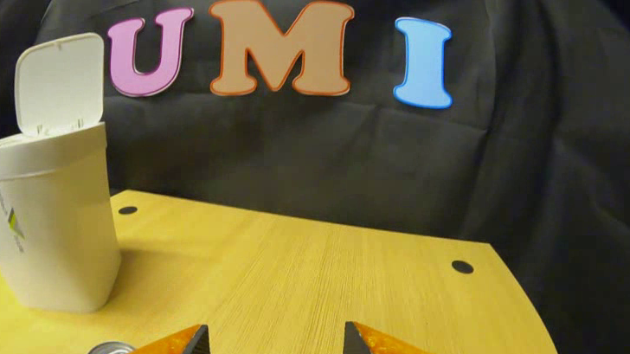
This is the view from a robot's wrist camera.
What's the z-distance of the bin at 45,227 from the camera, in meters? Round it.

0.21 m

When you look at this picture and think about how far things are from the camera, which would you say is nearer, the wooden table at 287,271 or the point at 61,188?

the point at 61,188

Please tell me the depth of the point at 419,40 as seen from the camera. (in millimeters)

648 mm

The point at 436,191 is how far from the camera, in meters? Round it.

0.75 m

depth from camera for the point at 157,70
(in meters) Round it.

0.69 m

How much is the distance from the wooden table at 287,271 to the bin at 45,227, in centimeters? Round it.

39 cm

